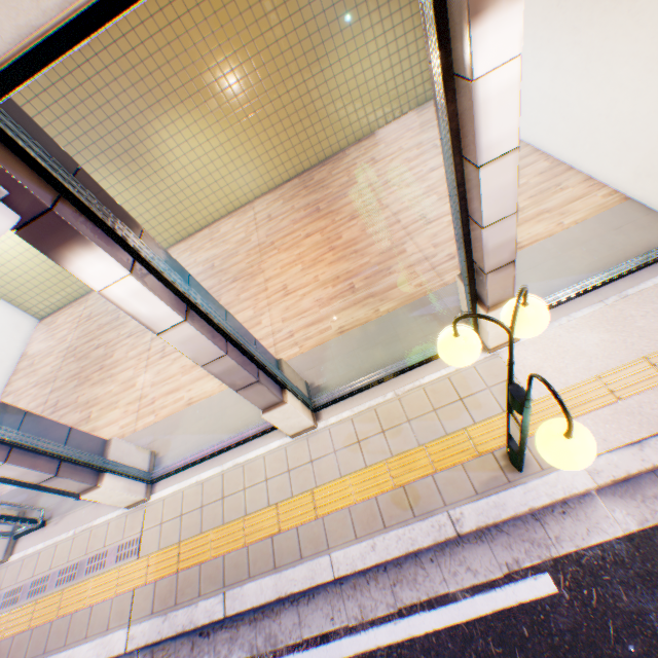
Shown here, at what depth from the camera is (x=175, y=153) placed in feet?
27.4

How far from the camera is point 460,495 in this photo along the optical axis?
3.48 metres

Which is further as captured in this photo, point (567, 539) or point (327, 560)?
point (327, 560)

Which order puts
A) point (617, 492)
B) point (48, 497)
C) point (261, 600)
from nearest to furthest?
point (617, 492) → point (261, 600) → point (48, 497)

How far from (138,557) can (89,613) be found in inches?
32.5

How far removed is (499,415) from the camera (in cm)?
375

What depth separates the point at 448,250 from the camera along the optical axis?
5543 millimetres

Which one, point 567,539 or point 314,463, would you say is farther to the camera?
point 314,463

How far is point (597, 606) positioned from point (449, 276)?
159 inches

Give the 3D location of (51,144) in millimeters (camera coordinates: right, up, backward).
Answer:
(-1859, 1238, -2207)

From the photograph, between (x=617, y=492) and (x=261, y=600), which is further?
(x=261, y=600)

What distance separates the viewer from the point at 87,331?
9.13 m

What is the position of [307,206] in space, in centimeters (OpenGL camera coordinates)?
(-53, 309, -828)

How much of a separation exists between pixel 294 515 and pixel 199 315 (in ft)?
8.91

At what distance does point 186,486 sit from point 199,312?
3283mm

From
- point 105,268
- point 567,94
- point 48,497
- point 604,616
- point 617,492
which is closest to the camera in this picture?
point 105,268

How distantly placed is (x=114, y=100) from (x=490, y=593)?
35.3ft

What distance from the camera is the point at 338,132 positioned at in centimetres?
886

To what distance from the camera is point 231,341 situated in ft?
11.0

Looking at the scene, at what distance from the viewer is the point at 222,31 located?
696 cm

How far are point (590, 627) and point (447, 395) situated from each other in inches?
89.5

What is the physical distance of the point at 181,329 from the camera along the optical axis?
9.35 ft

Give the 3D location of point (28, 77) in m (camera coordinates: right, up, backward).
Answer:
(-1.54, 1.28, -1.68)
